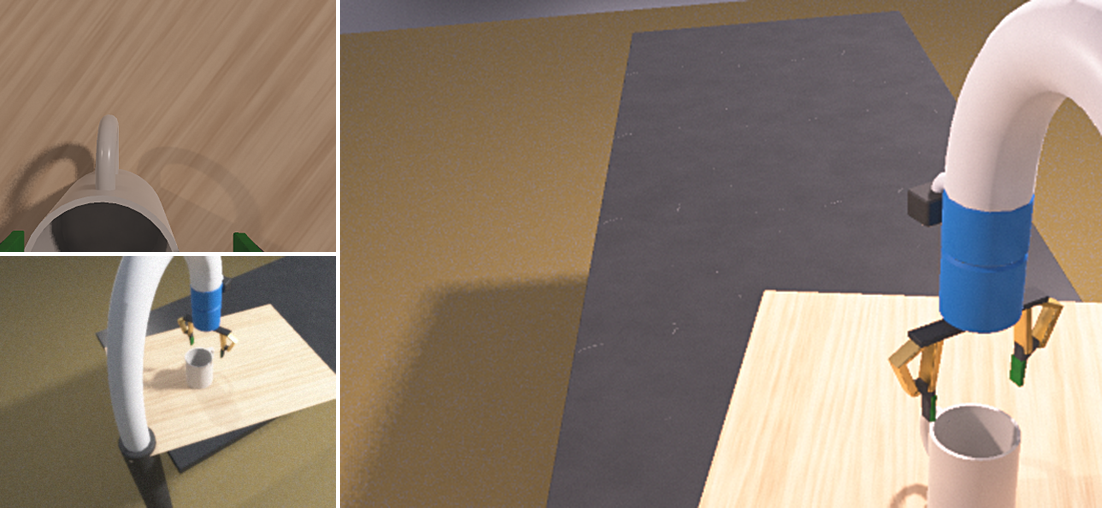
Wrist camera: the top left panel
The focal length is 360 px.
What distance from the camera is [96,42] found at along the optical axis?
24.6 centimetres

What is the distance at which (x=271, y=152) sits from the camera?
26.0 cm

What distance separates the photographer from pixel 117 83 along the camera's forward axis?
248 mm

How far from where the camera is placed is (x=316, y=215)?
264mm

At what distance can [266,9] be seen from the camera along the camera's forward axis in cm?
25.8

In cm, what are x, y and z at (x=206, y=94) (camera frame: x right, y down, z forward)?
(2.6, -2.2, 25.5)

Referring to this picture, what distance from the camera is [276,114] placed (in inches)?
10.24

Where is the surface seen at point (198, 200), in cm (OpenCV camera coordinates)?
(2.1, 5.1, 25.6)

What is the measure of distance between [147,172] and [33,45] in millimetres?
117

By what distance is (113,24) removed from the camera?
0.247 m

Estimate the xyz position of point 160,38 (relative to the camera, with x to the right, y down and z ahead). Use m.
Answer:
(-0.005, -0.061, 0.250)

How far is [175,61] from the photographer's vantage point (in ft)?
0.826

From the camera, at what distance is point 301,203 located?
26.3 centimetres

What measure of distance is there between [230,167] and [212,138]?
2.3 centimetres
